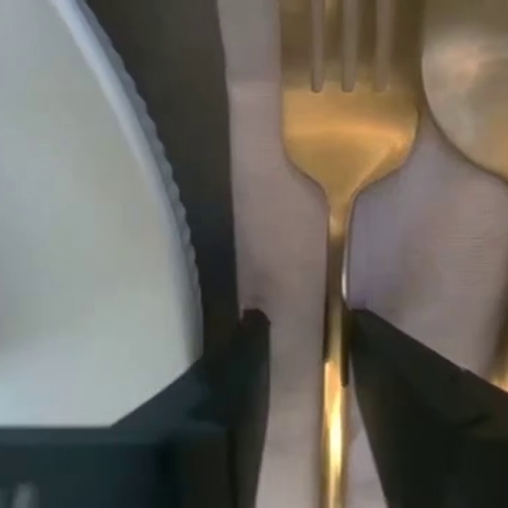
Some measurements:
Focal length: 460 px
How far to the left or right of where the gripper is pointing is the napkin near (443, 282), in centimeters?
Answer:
Roughly 2.4 cm right.
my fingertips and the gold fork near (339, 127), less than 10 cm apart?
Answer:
yes
